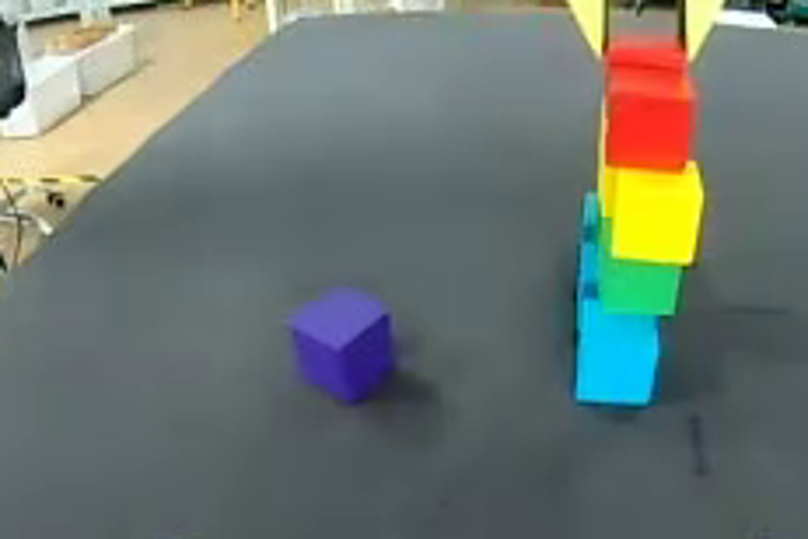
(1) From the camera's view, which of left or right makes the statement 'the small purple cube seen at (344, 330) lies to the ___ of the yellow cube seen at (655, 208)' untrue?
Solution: right
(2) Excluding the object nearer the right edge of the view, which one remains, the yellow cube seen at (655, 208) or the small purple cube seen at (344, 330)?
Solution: the small purple cube
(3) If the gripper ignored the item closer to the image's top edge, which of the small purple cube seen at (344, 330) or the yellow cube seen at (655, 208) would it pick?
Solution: the small purple cube
